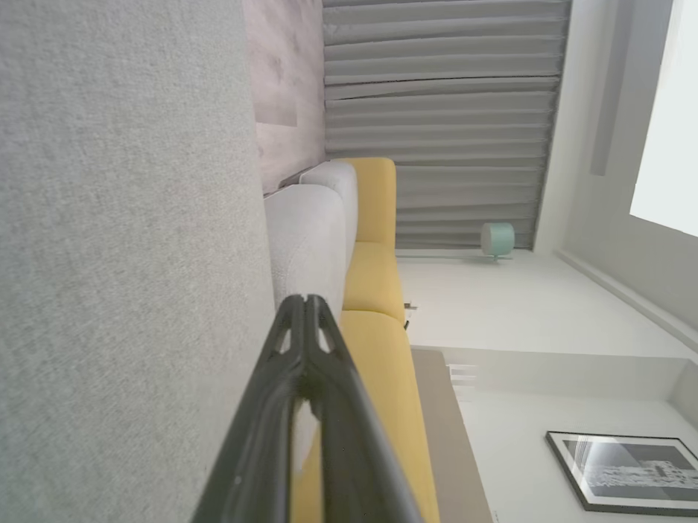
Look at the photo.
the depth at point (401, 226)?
3.776 m
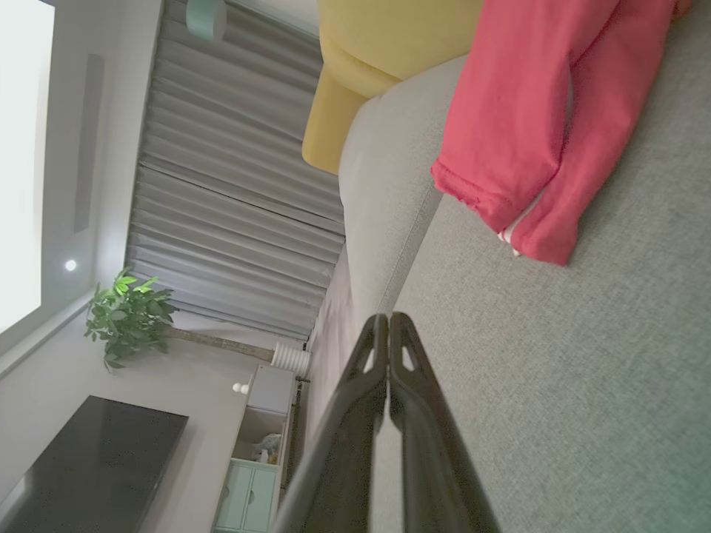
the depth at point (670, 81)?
0.146 m
